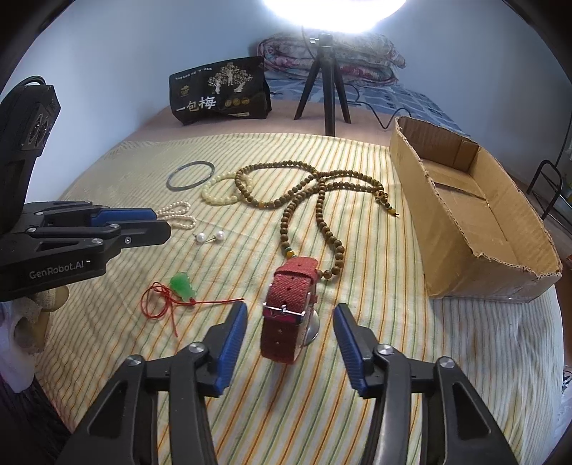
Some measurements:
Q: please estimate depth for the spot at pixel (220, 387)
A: 6.2 centimetres
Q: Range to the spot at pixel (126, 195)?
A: 25.2 centimetres
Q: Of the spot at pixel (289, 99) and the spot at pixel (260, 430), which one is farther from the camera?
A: The spot at pixel (289, 99)
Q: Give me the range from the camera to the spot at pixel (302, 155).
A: 28.3 centimetres
